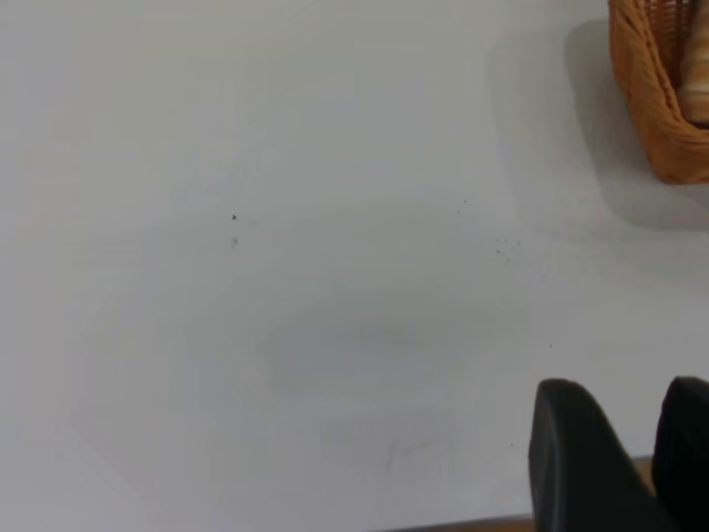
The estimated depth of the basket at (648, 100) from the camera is 429 mm.
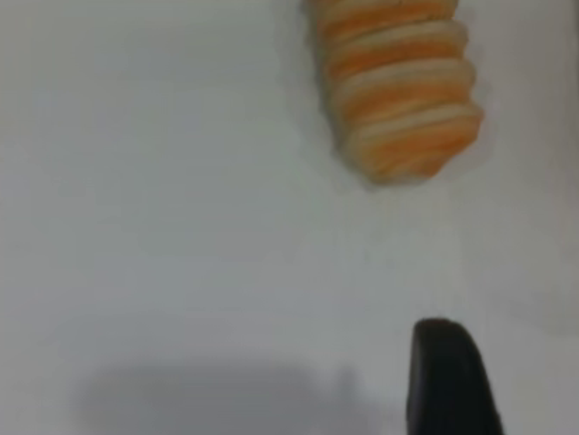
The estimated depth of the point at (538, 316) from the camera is 371 mm.
